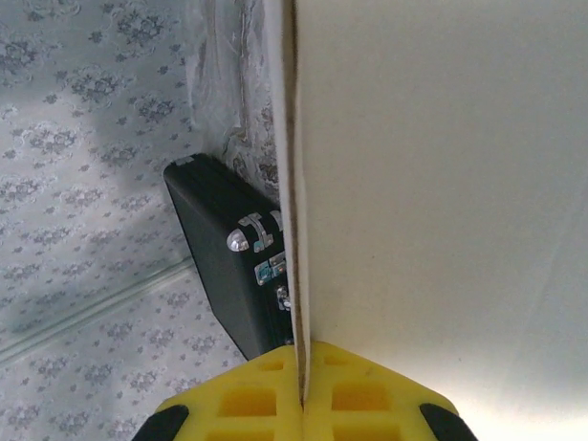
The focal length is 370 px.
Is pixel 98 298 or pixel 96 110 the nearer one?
pixel 96 110

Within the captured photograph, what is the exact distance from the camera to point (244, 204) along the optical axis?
0.388m

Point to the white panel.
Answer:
(441, 184)

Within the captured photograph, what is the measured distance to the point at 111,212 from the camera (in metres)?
0.610

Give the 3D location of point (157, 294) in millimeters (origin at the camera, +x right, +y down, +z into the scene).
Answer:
(-301, 162, 824)

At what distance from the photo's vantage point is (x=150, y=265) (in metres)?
0.806

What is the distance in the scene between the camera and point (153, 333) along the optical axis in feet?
2.553

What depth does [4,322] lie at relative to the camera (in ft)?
2.183

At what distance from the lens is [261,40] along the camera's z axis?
28.3 centimetres

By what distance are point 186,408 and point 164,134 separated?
1.758 feet

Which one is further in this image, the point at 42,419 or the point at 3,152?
the point at 42,419

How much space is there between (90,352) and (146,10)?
0.646 meters

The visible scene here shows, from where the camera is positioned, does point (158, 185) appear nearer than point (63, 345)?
Yes

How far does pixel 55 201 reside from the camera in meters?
0.524

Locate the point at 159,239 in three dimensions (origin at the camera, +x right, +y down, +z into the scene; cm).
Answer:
(-26.9, 3.8, 74.8)

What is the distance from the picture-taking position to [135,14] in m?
0.395

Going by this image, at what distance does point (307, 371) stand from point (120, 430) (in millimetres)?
769

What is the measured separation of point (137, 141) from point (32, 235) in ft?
0.696
